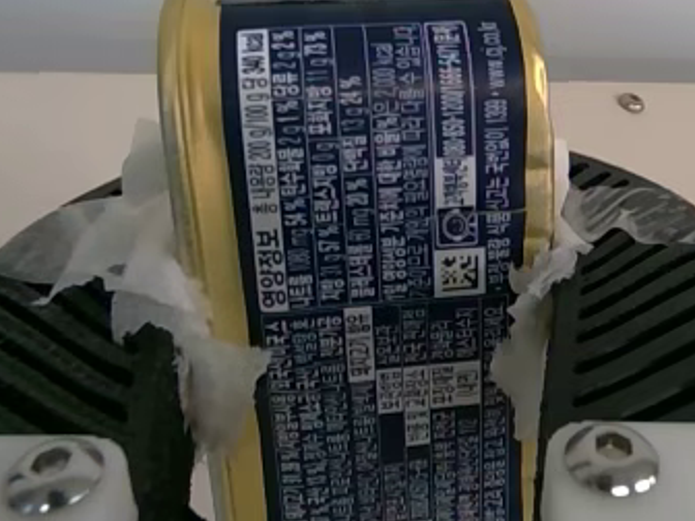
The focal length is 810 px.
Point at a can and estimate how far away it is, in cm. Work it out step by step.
Position in the image: (398, 300)
Edge pixels: (206, 292), (530, 262)
Size in the image = sqrt((530 - 206)^2 + (292 - 262)^2) = 325 px
Physical size: about 4.1 cm
Depth = focal length * physical size / size in the image = 810 * 4.1 / 325 = 10.2 cm
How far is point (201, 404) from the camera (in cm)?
10.0
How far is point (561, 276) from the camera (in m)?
0.10
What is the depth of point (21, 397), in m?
0.08
